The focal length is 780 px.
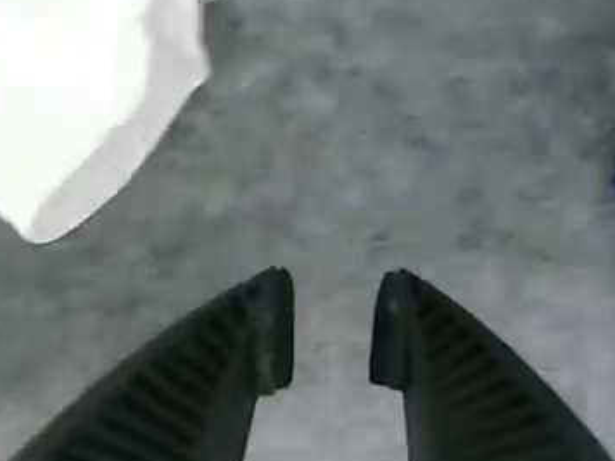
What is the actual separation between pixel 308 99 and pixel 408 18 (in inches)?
1.28

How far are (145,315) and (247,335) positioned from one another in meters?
0.11

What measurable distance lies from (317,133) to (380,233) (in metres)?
0.04

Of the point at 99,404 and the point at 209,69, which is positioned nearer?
the point at 99,404

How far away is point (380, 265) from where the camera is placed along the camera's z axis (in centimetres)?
22.2

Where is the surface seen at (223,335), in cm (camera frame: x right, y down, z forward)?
(-1.2, 1.5, 11.6)

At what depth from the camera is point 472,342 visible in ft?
0.37

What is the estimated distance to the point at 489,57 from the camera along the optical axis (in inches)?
7.75

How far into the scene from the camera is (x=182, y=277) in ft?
0.72

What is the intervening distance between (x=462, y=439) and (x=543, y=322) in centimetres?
14.9

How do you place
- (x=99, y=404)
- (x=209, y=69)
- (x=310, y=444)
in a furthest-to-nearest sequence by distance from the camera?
(x=310, y=444) → (x=209, y=69) → (x=99, y=404)

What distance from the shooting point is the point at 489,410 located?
0.326ft

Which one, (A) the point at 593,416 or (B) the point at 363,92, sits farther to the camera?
(A) the point at 593,416

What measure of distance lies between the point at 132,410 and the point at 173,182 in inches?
4.48

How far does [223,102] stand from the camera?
19.8 centimetres

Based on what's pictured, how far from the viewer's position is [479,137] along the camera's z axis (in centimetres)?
20.7

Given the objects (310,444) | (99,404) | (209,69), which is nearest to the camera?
(99,404)

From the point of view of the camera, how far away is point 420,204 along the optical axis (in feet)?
0.70

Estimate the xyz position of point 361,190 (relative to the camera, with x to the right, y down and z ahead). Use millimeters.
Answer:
(15, -11, 211)

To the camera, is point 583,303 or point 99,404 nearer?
point 99,404

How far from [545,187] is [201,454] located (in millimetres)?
148

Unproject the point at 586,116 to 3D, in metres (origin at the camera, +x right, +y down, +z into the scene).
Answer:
(0.074, -0.030, 0.206)

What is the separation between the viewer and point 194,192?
208 millimetres
